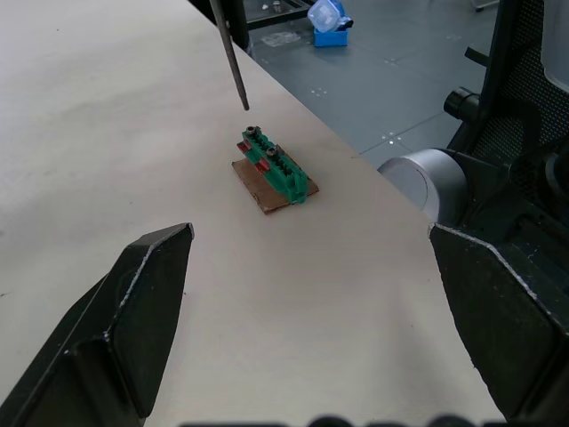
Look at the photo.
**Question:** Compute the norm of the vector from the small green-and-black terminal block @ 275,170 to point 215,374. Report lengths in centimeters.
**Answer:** 9.0 cm

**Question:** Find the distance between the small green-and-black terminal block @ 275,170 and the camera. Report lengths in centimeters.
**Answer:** 16.4 cm

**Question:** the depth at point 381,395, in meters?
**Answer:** 0.107 m

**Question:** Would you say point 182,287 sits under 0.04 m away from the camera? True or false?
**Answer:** False

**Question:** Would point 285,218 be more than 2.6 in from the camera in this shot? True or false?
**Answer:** True

